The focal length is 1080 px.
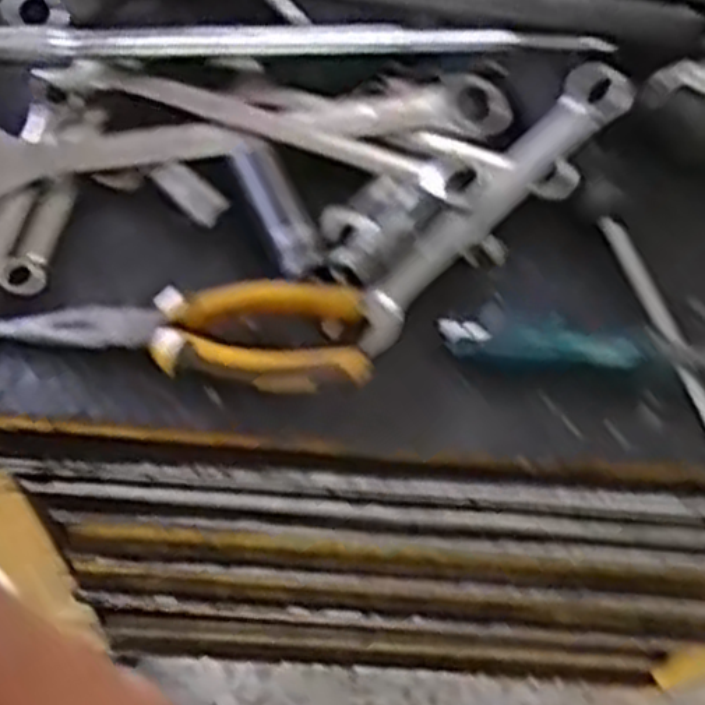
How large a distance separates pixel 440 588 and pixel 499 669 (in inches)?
12.05

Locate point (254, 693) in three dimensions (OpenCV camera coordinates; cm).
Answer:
(-12.8, 44.7, 138.6)

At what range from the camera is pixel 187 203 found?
0.561 m

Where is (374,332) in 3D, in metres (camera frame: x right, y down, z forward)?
(0.011, -0.009, 0.546)

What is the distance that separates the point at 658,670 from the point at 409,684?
15.97 inches

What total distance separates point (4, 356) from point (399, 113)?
0.247m

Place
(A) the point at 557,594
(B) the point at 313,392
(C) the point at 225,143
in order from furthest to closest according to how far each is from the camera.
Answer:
(A) the point at 557,594, (C) the point at 225,143, (B) the point at 313,392

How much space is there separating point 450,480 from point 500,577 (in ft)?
0.853

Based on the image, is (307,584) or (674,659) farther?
(674,659)

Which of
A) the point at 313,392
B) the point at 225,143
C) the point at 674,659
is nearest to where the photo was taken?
the point at 313,392

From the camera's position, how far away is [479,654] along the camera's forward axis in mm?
1097

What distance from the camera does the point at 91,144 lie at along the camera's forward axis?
57.5cm

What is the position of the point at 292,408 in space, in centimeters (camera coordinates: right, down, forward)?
(-3.0, 2.8, 52.9)

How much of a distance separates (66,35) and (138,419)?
213 mm

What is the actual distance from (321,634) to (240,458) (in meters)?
0.558

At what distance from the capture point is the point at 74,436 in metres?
0.566

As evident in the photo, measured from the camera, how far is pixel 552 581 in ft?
2.676

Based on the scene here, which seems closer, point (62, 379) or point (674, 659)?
point (62, 379)

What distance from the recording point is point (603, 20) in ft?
2.143

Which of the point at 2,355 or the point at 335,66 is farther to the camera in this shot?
the point at 335,66

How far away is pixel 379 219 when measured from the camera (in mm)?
575

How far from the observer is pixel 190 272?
55.9 centimetres

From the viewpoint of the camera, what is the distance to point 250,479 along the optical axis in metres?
0.610
